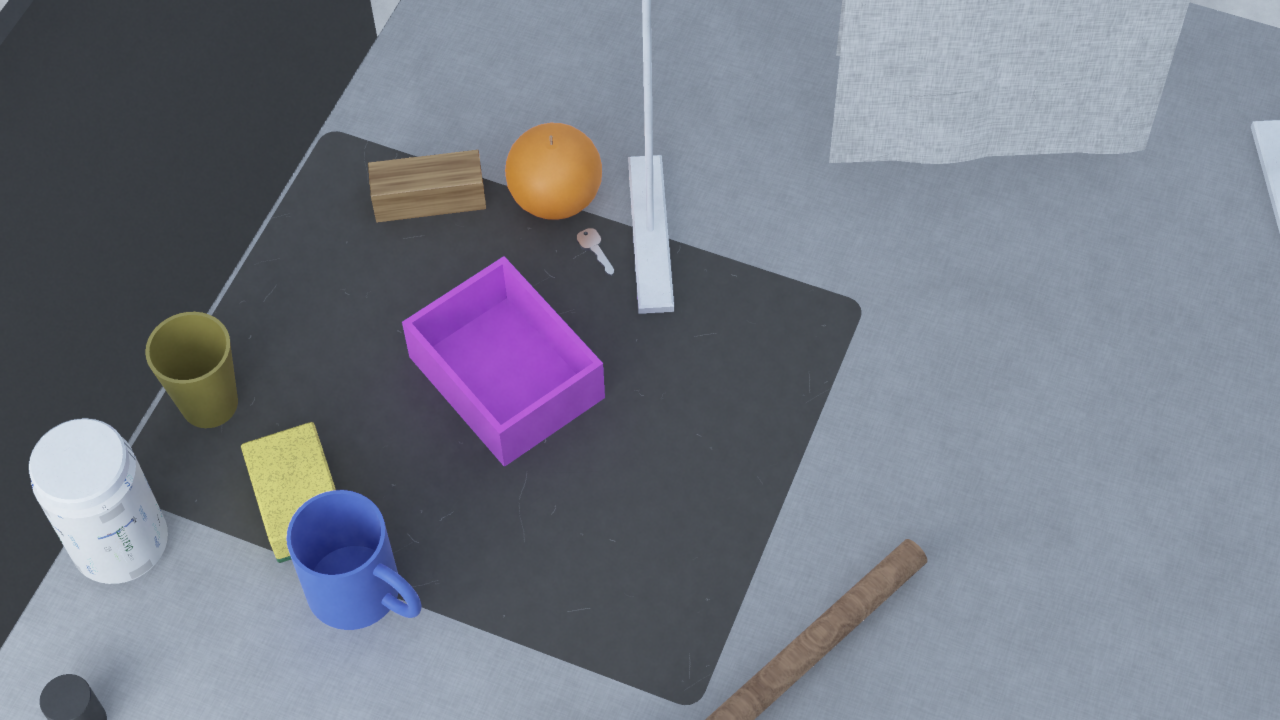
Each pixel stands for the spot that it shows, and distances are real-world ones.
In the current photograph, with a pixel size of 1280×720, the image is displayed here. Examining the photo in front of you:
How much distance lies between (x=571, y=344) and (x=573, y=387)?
0.04 m

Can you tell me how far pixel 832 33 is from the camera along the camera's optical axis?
188.3cm

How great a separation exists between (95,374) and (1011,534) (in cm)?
97.2

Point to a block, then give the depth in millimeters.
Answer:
(426,185), 1749 millimeters

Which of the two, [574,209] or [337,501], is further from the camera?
[574,209]

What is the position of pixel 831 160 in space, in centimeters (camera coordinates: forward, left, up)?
(167.3, -15.8, 16.4)

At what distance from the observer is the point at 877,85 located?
159.5 cm

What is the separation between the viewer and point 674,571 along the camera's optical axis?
1.60 meters

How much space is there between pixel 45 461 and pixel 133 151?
0.57 metres

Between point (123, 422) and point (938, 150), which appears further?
point (123, 422)

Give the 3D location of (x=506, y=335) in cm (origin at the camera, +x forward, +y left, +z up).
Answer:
(171.2, 11.2, 2.1)

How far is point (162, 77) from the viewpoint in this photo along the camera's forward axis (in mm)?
2000

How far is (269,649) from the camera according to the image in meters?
1.57

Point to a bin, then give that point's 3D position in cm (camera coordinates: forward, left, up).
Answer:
(504,360), at (169.9, 11.3, 0.0)

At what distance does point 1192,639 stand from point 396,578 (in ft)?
2.00

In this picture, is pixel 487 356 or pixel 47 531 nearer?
pixel 487 356

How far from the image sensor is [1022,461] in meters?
1.65

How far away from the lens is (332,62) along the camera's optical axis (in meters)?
2.38

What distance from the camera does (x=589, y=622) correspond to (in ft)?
5.17
